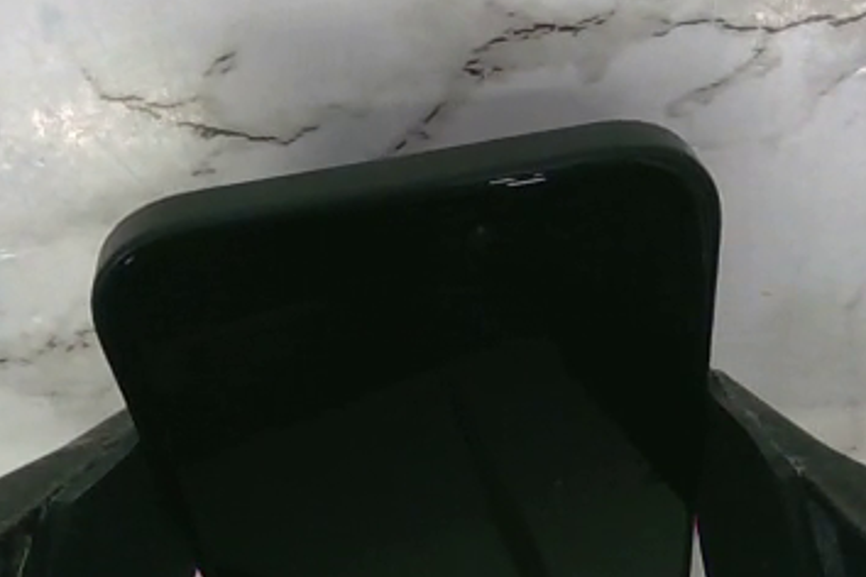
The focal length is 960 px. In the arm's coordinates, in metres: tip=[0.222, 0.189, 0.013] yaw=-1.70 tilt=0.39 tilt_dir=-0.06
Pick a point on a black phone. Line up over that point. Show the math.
Black phone: at (414, 387)
Going straight down, the gripper lands at: (451, 396)
Error right in the picture ≈ -0.002 m
Error up in the picture ≈ 0.018 m
Picture right, in the arm's axes = (cos(yaw), sin(yaw)) = (cos(-1.70), sin(-1.70)) = (-0.129, -0.992)
Picture up, in the arm's axes = (-sin(yaw), cos(yaw)) = (0.992, -0.129)
Move = error right × picture right + error up × picture up = -0.002 × (-0.129, -0.992) + 0.018 × (0.992, -0.129) = (0.018, 0.000) m
Target = tip + move = (0.222, 0.189) + (0.018, 0.000) = (0.240, 0.189) m
Distance to move = √(0.018² + 0.000²) = 0.018 m
Lined up already (within 0.02 m)? 0.018 < 0.02, so yes
